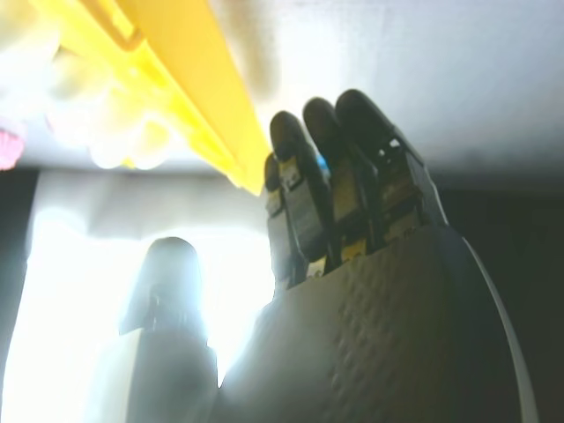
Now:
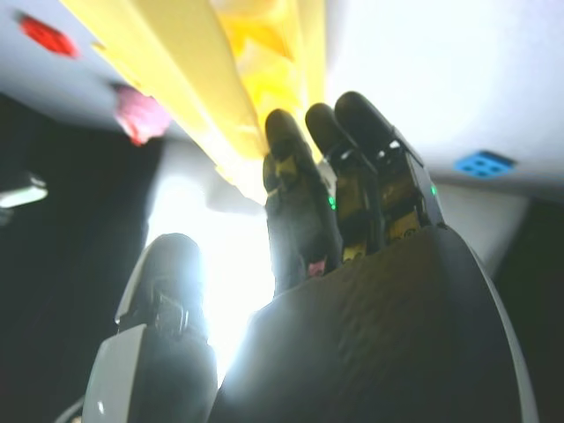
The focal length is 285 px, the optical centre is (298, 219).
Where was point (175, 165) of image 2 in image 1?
[51, 194]
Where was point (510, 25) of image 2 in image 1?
[270, 34]
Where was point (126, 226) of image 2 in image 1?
[5, 269]
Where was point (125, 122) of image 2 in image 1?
out of view
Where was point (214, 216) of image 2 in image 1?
[98, 243]
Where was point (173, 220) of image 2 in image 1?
[54, 254]
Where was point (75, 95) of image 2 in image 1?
out of view
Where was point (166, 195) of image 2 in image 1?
[44, 228]
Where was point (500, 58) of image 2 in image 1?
[283, 65]
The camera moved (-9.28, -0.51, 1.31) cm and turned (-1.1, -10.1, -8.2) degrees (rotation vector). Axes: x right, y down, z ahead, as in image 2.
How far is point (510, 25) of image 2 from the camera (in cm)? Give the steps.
In image 1: (270, 34)
Lens distortion: small
With the camera's turn undone = (270, 34) rotated by (1.1, 10.1, 8.2) degrees = (348, 26)
Parallax in x = 348 - 510 = -162 px
Pixels from centre = 348 - 298 = 50 px
Depth = (focal length * move right - pixels from centre * move ahead) / parallax = (285 * (-9.28) - 50 * 1.31) / (-162) = (-2644.8 - 65.5) / (-162) = -2710.3 / (-162) = 16.7 cm
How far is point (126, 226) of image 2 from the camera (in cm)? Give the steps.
In image 1: (5, 269)
Lens distortion: too large to triangulate
Depth ≈ 57.4 cm
